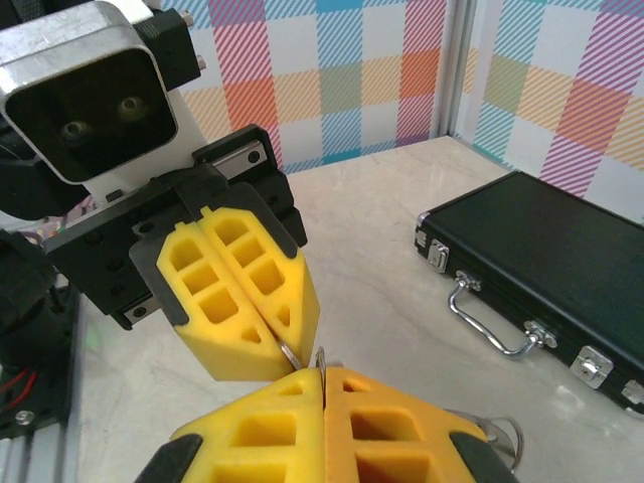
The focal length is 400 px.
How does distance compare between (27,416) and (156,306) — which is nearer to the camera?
(156,306)

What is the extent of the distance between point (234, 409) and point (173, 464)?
0.053 ft

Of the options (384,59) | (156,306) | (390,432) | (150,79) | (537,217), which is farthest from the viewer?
(384,59)

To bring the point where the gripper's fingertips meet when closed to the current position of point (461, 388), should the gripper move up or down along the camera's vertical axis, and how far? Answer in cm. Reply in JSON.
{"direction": "down", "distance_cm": 11.0}

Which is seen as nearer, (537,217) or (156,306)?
(156,306)

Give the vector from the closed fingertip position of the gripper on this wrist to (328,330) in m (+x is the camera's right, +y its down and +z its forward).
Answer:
(0.011, 0.066, 0.362)

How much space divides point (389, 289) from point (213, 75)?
449mm

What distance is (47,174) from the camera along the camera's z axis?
0.727 ft

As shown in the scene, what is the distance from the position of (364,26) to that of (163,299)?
711mm

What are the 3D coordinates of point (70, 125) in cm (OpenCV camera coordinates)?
(-7.1, -3.4, 11.2)

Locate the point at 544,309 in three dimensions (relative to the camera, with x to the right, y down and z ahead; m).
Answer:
(0.226, 0.066, 0.390)

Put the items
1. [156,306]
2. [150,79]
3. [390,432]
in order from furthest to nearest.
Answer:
1. [156,306]
2. [150,79]
3. [390,432]

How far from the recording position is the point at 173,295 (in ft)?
0.430

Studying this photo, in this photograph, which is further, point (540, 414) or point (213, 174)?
point (540, 414)

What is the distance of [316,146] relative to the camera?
0.802m

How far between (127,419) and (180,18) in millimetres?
383

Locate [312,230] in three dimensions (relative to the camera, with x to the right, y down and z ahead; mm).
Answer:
(-7, -18, 603)

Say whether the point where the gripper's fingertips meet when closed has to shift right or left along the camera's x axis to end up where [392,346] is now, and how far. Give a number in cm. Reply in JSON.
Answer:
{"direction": "right", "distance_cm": 8.1}

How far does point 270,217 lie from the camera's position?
14.7 cm

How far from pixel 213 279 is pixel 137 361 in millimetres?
356

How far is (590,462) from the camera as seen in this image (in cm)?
33.1

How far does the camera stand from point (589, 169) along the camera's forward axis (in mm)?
610

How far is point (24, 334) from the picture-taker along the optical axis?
1.285ft

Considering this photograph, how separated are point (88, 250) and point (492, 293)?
41.2cm

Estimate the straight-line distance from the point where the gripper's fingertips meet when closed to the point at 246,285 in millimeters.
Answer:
52

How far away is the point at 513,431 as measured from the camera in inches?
13.98

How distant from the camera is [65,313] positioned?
1.563 feet
